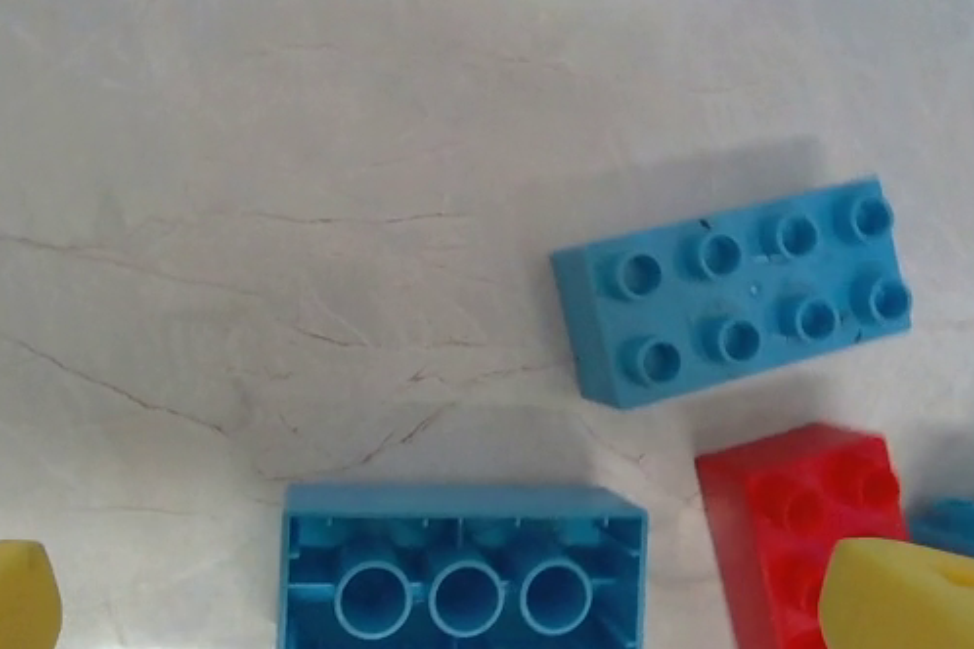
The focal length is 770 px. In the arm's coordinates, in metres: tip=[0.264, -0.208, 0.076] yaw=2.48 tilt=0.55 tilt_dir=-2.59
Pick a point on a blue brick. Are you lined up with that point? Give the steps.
Blue brick: at (419, 591)
Going straight down, the gripper lands at: (385, 505)
Error right in the picture ~ 0.006 m
Error up in the picture ~ -0.016 m
Picture right, in the arm's axes = (cos(yaw), sin(yaw)) = (cos(2.48), sin(2.48)) = (-0.789, 0.614)
Picture up, in the arm's axes = (-sin(yaw), cos(yaw)) = (-0.614, -0.789)
Move = error right * picture right + error up * picture up = 0.006 * (-0.789, 0.614) + (-0.016) * (-0.614, -0.789) = (0.005, 0.016) m
Target = tip + move = (0.264, -0.208) + (0.005, 0.016) = (0.269, -0.192) m
Distance to move = sqrt(0.005**2 + 0.016**2) = 0.017 m
Lined up (within 0.02 m)? 0.017 < 0.02, so yes
